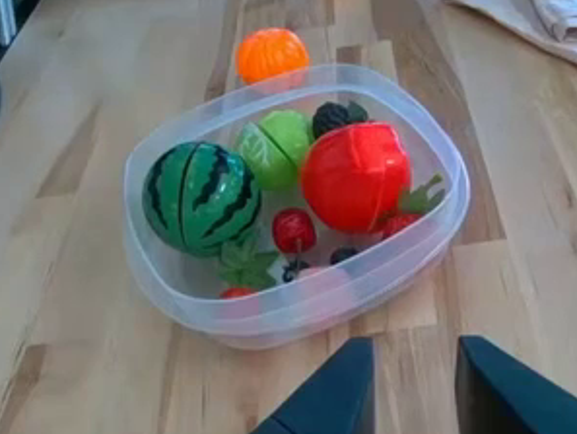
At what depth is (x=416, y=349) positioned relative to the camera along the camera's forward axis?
28.5 cm

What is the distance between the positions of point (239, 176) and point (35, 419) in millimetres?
150

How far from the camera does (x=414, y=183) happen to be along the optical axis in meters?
0.327

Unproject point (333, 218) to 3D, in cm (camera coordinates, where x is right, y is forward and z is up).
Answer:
(2.3, 31.5, -0.1)

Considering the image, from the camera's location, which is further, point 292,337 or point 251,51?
point 251,51

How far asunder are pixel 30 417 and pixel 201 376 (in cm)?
8.3

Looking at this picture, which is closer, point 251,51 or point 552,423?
point 552,423

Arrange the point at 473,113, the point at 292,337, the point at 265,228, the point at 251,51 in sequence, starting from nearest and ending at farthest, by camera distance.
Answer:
the point at 292,337 < the point at 265,228 < the point at 473,113 < the point at 251,51

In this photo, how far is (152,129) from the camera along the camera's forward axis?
0.473m

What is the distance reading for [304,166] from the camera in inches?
12.71

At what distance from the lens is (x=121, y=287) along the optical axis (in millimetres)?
359

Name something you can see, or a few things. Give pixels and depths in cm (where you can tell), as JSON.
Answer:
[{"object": "clear tupperware", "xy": [313, 302]}, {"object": "striped melon", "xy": [203, 195], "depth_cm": 31.1}, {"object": "green apple", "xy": [280, 146], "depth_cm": 33.3}, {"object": "red apple", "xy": [356, 176], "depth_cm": 30.4}]

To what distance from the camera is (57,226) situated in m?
0.412

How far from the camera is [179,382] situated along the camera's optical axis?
30.3 centimetres

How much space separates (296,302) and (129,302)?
0.120 m

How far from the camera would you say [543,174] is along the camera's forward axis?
1.142 feet

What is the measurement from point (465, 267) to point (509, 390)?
24.3 cm

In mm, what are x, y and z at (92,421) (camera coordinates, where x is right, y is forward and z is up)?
(-90, 298, -95)
